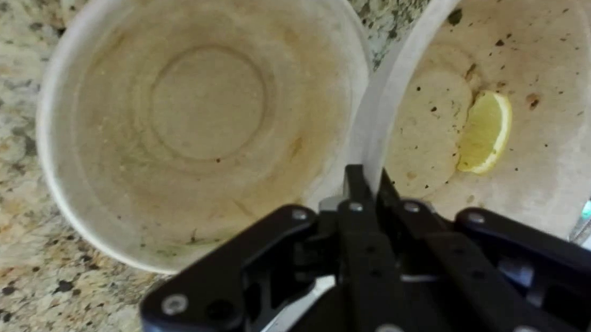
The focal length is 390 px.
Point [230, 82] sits 10.9 in from the camera.
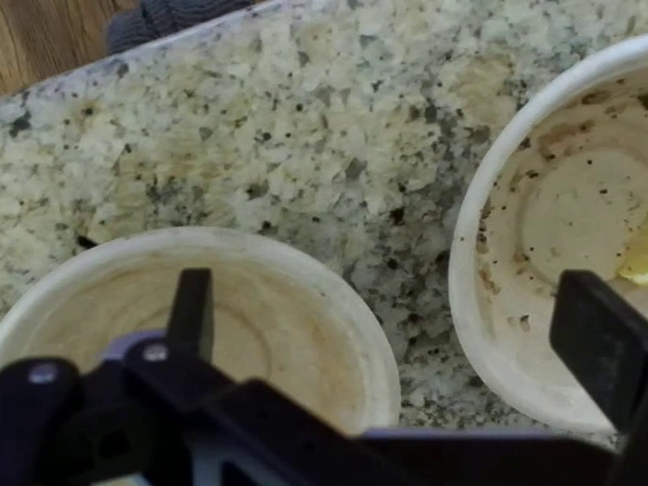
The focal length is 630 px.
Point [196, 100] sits 12.4 in from the camera.
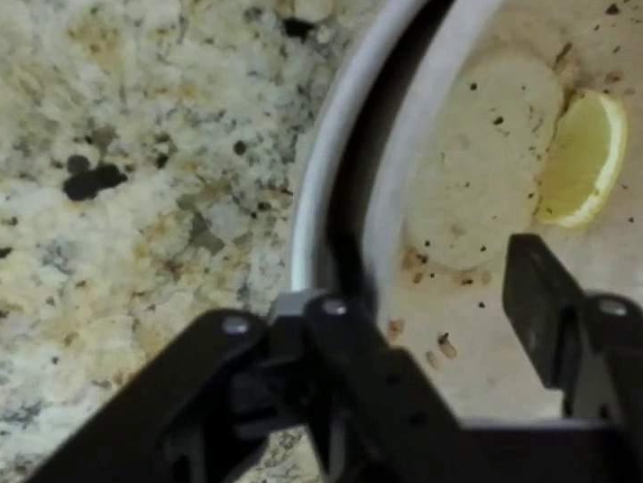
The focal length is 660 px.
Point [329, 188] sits 6.4 in from the camera.
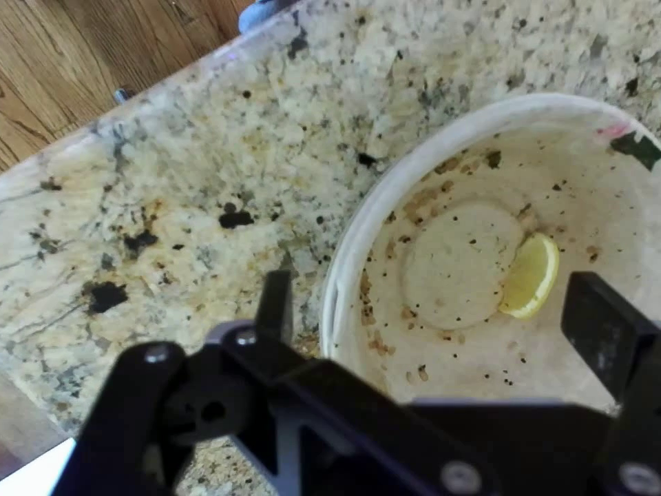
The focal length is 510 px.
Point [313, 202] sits 10.8 in from the camera.
